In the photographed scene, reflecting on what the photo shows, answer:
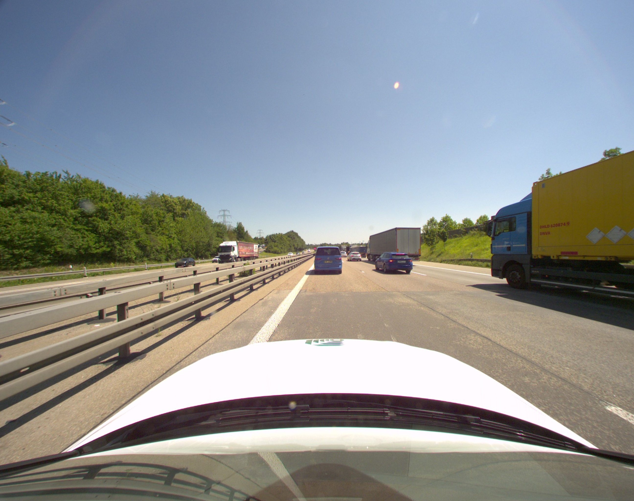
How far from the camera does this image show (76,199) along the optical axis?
30507 mm

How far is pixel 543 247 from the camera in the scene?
8.25m

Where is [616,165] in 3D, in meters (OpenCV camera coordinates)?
(7.70, -2.15, 6.20)

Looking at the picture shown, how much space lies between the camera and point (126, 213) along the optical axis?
37123 mm

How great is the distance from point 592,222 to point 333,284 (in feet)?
28.2

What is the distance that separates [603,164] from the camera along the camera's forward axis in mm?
6481

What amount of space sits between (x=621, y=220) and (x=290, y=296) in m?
9.23

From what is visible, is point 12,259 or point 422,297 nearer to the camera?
point 422,297

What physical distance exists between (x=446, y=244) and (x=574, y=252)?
4145cm

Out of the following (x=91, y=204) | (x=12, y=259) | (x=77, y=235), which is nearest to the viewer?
(x=12, y=259)

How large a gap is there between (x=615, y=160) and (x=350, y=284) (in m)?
8.87

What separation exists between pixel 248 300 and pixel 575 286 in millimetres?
10012

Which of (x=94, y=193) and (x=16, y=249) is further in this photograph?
(x=94, y=193)

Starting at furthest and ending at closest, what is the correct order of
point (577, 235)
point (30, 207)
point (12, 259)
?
point (30, 207)
point (12, 259)
point (577, 235)

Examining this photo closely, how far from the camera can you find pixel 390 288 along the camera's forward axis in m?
9.75

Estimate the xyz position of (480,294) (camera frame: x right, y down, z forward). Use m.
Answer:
(5.53, 1.55, 8.27)

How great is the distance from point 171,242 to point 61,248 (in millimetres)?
23633

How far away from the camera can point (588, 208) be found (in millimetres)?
6853

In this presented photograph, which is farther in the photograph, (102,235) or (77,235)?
(102,235)

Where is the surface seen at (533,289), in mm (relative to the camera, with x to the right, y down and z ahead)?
(8138, 1539, 9120)

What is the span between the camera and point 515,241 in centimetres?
949

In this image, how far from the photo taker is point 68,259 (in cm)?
2775

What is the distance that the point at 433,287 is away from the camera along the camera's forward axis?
975cm
